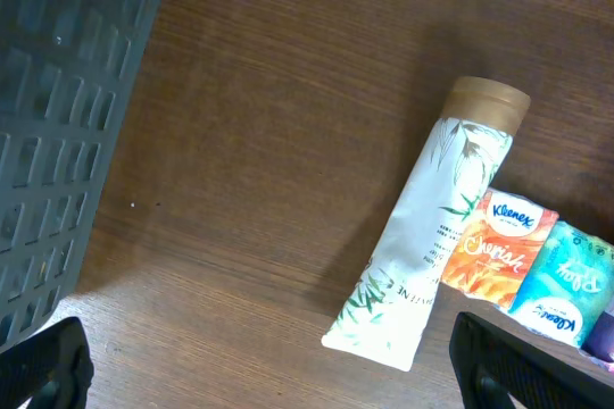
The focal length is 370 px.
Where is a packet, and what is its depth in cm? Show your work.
Pixel: (512, 223)
Opposite edges: (471, 296), (525, 197)
Span in the image = √((525 − 471)² + (296 − 197)²) = 113 px
Physical span ≈ 7.8 cm
Distance from the camera = focal length × physical span / span in the image = 370 × 7.8 / 113 = 25.5 cm
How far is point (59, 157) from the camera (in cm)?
21.6
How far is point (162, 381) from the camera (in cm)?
31.8
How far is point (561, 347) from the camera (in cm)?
28.0
